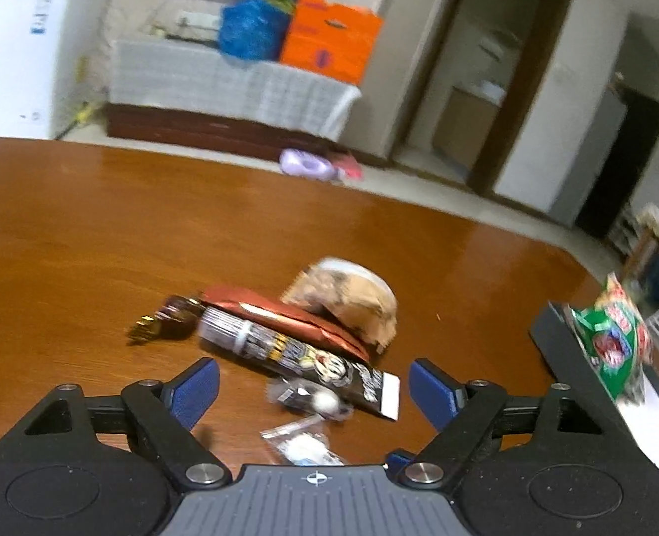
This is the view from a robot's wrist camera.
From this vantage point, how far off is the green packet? Roughly 0.269 metres.
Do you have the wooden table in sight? Yes.
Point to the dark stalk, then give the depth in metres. No dark stalk visible.
